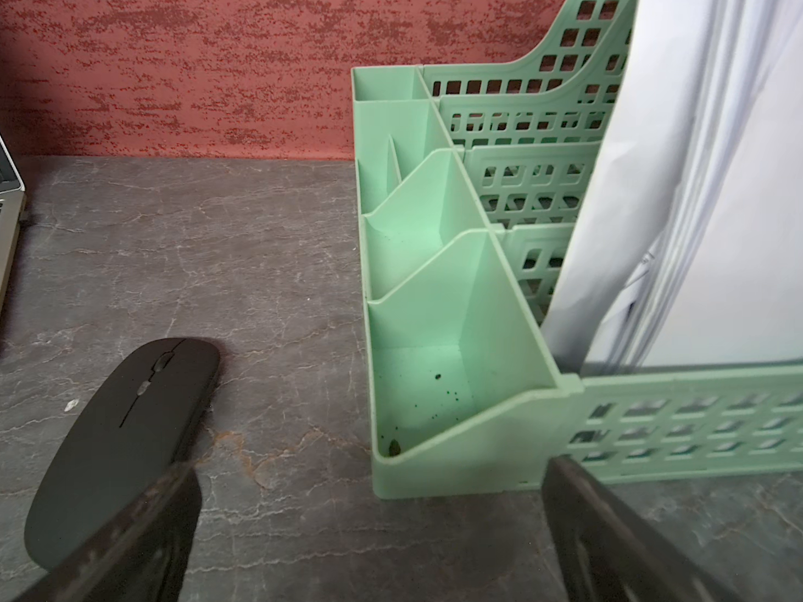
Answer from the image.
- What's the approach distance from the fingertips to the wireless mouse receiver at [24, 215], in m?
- around 0.266 meters
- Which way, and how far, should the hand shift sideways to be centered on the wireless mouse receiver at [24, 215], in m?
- 0.323 meters to the left
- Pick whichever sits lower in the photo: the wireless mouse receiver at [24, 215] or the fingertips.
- the fingertips
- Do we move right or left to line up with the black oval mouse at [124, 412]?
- left
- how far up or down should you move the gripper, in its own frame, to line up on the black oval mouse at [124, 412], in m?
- 0.063 meters down
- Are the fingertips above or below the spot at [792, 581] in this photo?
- above
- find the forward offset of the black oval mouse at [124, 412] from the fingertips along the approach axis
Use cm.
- around 8.3 centimeters
